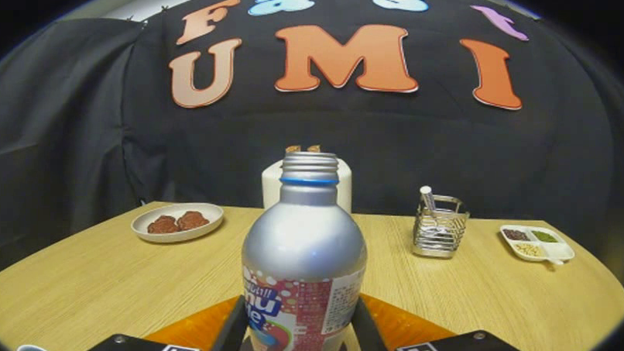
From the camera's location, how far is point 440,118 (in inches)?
22.05

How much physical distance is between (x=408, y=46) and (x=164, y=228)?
77.6cm

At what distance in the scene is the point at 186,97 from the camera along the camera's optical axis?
2.390 ft

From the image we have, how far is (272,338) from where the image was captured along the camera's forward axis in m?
0.108

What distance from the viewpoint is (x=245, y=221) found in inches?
20.68

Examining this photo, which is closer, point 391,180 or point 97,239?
point 97,239

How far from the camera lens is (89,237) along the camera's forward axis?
399mm

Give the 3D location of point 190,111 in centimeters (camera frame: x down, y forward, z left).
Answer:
(-25.8, 73.3, 39.5)

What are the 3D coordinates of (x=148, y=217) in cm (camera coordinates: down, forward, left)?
(10.3, 49.3, 38.9)

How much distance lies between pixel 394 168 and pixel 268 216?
0.549m

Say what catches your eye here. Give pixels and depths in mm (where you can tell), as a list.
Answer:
- wooden table [100, 287]: 219 mm
- white container [274, 183]
- small divided dish [537, 242]
- bottle [303, 272]: 100 mm
- wire holder [439, 225]
- plate [177, 221]

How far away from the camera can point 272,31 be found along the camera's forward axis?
2.057 ft

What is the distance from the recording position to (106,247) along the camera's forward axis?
359 millimetres

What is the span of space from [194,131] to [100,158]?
16.11 inches

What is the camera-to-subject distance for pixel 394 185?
62.2 cm

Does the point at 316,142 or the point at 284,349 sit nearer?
the point at 284,349

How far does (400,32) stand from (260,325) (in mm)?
756
